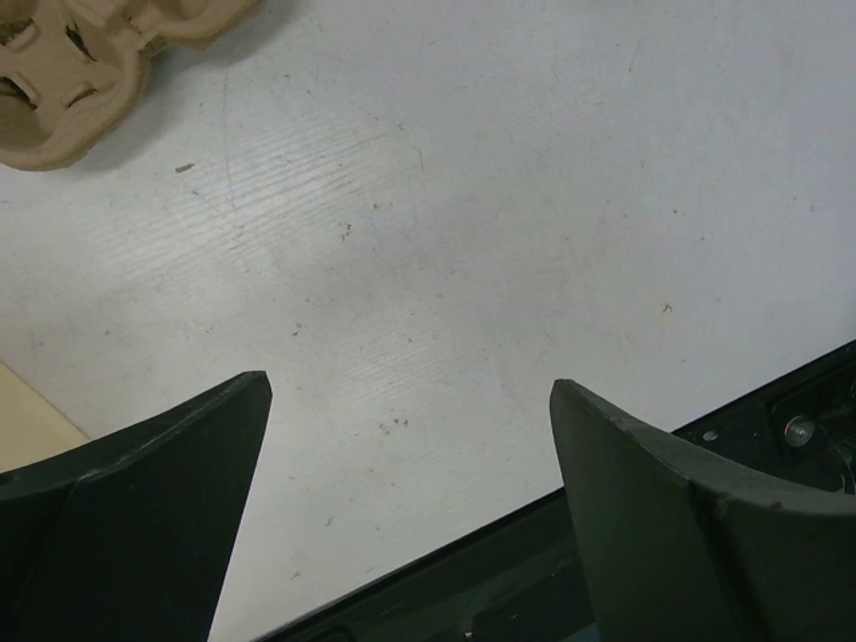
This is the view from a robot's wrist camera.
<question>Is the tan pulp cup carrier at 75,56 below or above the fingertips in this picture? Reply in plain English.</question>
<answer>The tan pulp cup carrier at 75,56 appears above the fingertips in the picture.</answer>
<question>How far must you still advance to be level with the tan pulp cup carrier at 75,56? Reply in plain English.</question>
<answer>Along the gripper's pointing direction, the tan pulp cup carrier at 75,56 lies ahead of the fingertips by 0.232 metres.</answer>
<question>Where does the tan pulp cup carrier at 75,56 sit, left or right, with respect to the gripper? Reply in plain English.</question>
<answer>For alignment with the tan pulp cup carrier at 75,56, the direction of travel is left.</answer>
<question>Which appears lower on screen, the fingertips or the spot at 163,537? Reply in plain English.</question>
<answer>The spot at 163,537 is lower in the image.</answer>
